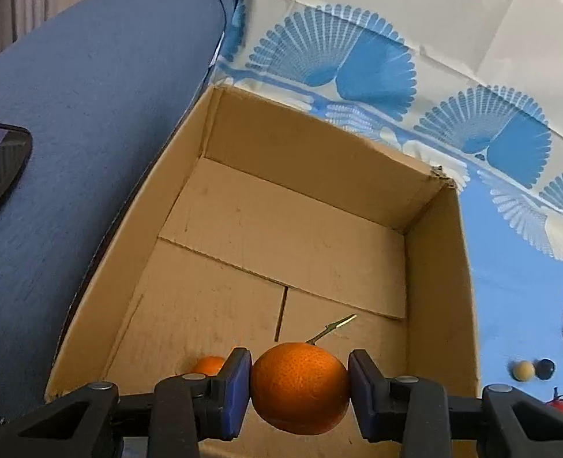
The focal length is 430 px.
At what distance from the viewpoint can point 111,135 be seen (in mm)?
337

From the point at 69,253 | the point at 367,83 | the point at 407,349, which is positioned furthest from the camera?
the point at 367,83

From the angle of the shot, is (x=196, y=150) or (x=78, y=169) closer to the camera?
(x=78, y=169)

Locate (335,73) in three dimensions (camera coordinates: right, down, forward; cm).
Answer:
(8.3, -24.7, 64.5)

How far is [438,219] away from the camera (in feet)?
1.445

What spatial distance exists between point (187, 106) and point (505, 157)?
0.550 meters

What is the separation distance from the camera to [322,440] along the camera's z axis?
1.064ft

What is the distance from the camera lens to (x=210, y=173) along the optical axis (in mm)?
472

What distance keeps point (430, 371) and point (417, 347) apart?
4.1 centimetres

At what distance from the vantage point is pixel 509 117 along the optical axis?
64.3cm

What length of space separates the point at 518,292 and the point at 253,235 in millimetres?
394

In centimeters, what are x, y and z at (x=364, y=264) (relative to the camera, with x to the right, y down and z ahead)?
(9.0, 3.8, 46.0)

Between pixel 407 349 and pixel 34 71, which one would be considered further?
pixel 407 349

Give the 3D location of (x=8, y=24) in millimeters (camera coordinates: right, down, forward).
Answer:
(-497, -376, 598)

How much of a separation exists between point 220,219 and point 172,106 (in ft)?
0.447

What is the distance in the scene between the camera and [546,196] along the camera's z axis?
718 millimetres

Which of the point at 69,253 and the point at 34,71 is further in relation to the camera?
the point at 34,71

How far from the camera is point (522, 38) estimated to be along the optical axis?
0.564m

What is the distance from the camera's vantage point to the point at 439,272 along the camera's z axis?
1.317ft

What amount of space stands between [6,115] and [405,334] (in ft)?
1.360

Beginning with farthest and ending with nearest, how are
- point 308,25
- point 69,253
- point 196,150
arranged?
point 308,25 → point 196,150 → point 69,253

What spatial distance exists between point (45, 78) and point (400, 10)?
0.503 m

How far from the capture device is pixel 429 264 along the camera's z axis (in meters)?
0.426
